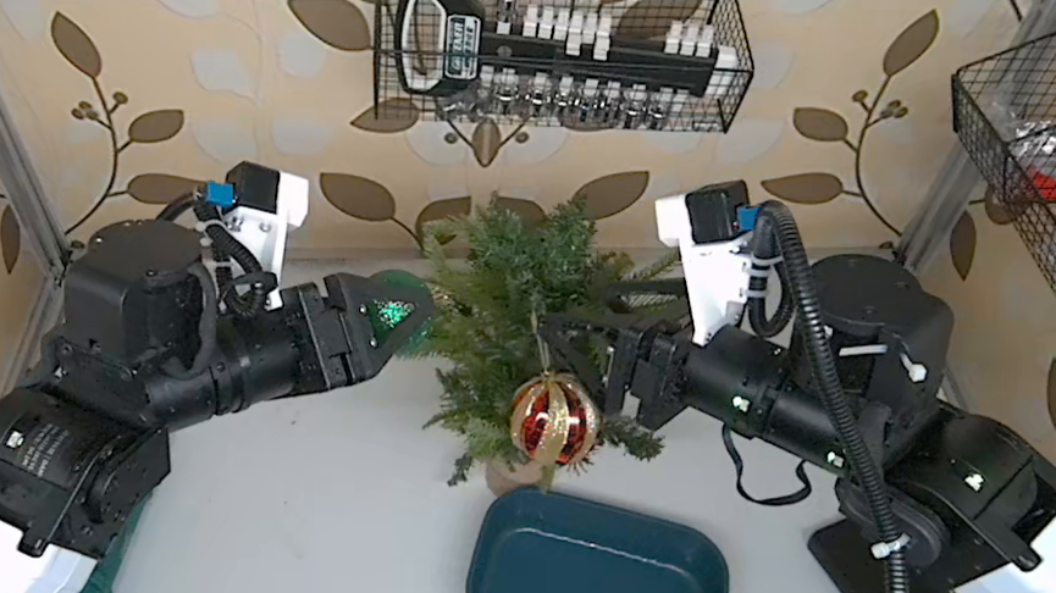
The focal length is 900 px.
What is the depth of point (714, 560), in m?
0.898
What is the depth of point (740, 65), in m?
0.845
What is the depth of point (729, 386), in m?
0.531
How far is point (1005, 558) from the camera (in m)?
0.431
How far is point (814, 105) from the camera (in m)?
1.090
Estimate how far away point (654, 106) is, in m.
0.893
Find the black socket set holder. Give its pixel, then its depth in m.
(565, 61), 0.852 m
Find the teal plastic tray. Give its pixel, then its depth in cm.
(598, 588), 92.8 cm
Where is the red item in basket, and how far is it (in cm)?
(1049, 190), 83.6 cm
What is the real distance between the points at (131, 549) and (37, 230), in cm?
50.3
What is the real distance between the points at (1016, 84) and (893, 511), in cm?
62.7
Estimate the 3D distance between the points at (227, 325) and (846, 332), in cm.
33.4
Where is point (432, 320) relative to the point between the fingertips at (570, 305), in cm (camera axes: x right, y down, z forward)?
-9.6, 1.1, -3.5
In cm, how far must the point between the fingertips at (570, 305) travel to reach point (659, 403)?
10.9
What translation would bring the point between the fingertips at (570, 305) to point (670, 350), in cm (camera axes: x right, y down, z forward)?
4.2, 3.1, -10.1
